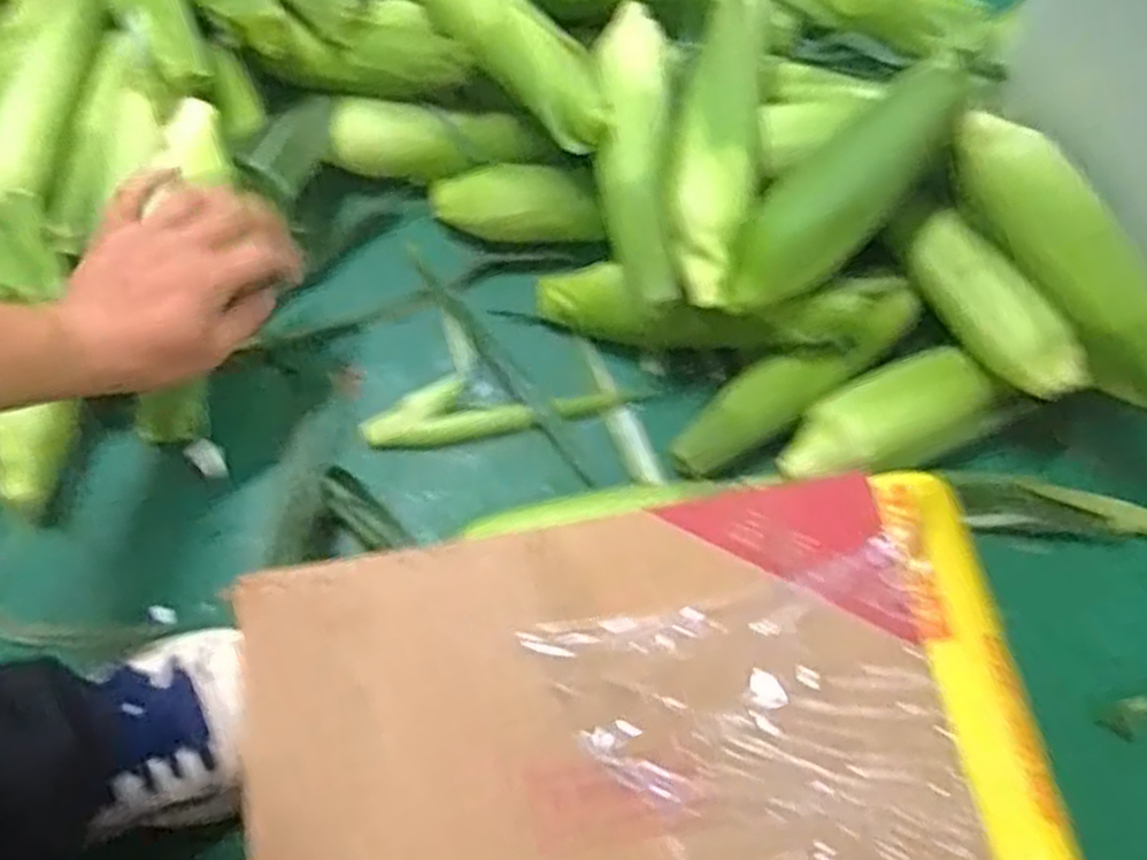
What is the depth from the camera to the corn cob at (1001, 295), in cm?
59.5
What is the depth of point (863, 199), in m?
0.542
